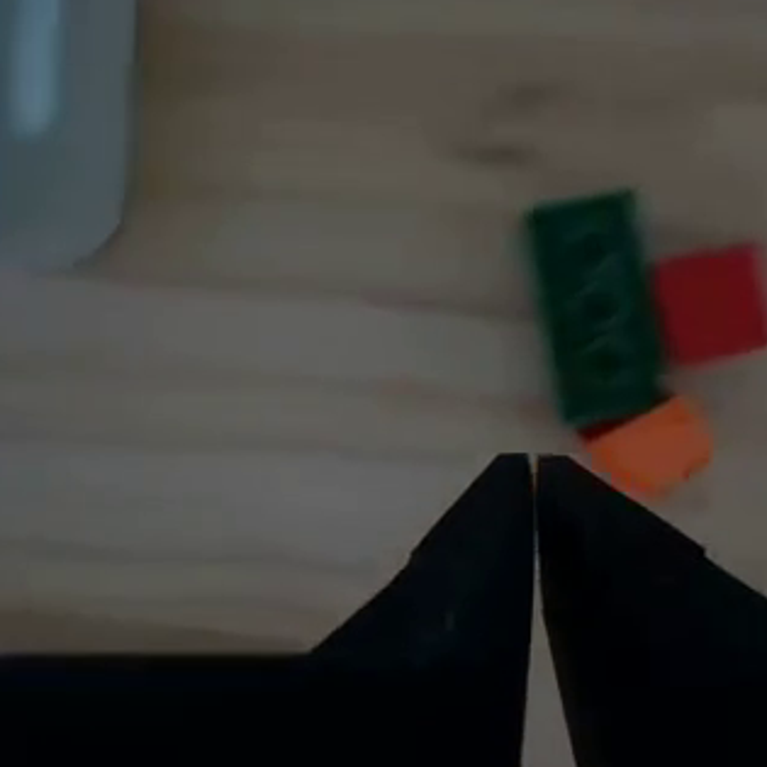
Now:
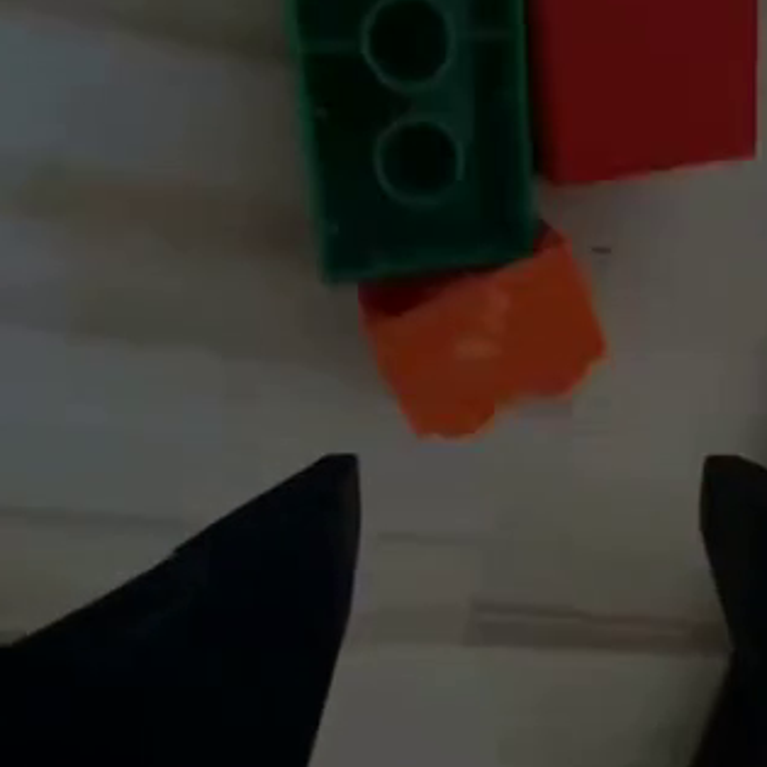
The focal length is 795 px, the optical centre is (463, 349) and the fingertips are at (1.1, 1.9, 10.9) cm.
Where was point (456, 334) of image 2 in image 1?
[628, 447]
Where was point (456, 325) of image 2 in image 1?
[627, 442]
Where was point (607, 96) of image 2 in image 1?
[695, 323]
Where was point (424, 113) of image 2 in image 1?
[605, 338]
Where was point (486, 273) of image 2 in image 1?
[641, 414]
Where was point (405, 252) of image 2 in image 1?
[603, 408]
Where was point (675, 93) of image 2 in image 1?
[729, 317]
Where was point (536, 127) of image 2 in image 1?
[662, 341]
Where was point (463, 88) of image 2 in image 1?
[624, 326]
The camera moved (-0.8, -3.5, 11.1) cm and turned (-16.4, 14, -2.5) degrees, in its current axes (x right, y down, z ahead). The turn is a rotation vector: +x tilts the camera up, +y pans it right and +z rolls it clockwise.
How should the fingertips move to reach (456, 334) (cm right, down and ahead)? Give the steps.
In image 1: (628, 447)
Lens distortion: small
With the camera's turn undone = (628, 447) rotated by (16.4, -14, 2.5) degrees = (431, 220)
Shift in y = 220 - 334 = -114 px
Pixels from centre = 220 - 349 = -129 px
Depth = (focal length * move down - pixels from centre * move ahead) / shift = (795 * (-3.5) - (-129) * 11.1) / (-114) = (-2782.5 - (-1431.9)) / (-114) = -1350.6 / (-114) = 11.8 cm
Right of the camera = (x - centre x) * depth / focal length = (456 - 463) * 11.8 / 795 = -0.1 cm
Down from the camera = (y - centre y) * depth / focal length = (334 - 349) * 11.8 / 795 = -0.2 cm
From the fingertips = (right, down, depth) - fingertips = (-0.1, -0.2, 11.8) - (1.1, 1.9, 10.9) = (-1.2, -2.1, 0.9) cm
Between the fingers? no
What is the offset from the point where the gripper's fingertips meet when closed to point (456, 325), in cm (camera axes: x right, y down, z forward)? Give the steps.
In image 1: (627, 442)
Lens distortion: small
With the camera's turn undone = (627, 442) rotated by (16.4, -14, 2.5) degrees = (431, 215)
Shift in y = 215 - 325 = -110 px
Pixels from centre = 215 - 349 = -134 px
Depth = (focal length * move down - pixels from centre * move ahead) / shift = (795 * (-3.5) - (-134) * 11.1) / (-110) = (-2782.5 - (-1487.4)) / (-110) = -1295.1 / (-110) = 11.8 cm
Right of the camera = (x - centre x) * depth / focal length = (456 - 463) * 11.8 / 795 = -0.1 cm
Down from the camera = (y - centre y) * depth / focal length = (325 - 349) * 11.8 / 795 = -0.4 cm
From the fingertips = (right, down, depth) - fingertips = (-0.1, -0.4, 11.8) - (1.1, 1.9, 10.9) = (-1.2, -2.3, 0.9) cm
Between the fingers? no
